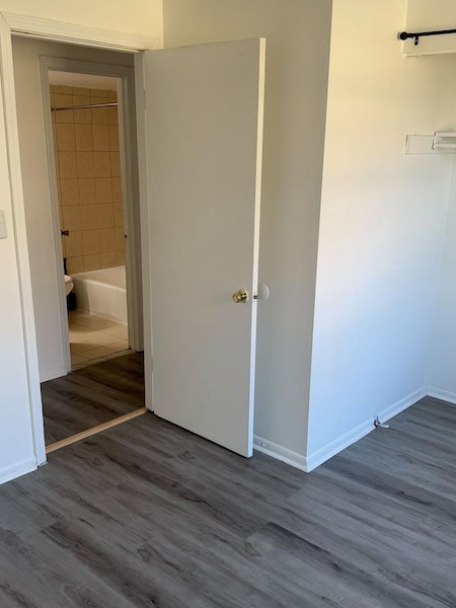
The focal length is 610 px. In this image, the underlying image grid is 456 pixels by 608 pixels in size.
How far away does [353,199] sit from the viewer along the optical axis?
291 cm

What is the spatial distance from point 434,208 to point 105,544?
2573mm

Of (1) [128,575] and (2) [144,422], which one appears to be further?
(2) [144,422]

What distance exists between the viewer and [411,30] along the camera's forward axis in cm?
302

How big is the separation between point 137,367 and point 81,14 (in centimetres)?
245

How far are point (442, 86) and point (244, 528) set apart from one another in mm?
2562

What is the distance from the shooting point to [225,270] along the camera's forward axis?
117 inches

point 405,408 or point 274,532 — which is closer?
point 274,532

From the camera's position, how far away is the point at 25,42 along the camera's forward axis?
3793 millimetres

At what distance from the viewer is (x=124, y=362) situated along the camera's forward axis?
15.2 ft

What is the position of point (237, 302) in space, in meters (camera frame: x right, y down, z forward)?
(0.05, -0.01, 2.96)

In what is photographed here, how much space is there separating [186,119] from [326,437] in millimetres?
1750

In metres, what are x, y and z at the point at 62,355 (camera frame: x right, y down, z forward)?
(-1.17, 0.36, 4.32)

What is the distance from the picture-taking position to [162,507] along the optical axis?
2744mm

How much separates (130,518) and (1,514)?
0.57m

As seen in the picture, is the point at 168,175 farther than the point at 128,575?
Yes

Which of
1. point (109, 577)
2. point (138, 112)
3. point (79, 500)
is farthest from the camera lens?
point (138, 112)

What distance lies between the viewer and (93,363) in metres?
4.58

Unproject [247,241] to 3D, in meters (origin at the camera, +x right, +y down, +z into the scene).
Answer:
(0.09, -0.29, 2.86)

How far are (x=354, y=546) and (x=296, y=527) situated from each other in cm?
26

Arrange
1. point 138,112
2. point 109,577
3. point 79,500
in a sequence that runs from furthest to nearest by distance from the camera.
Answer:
1. point 138,112
2. point 79,500
3. point 109,577

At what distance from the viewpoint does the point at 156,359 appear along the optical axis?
11.6 ft

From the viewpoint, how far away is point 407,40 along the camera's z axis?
3007 millimetres
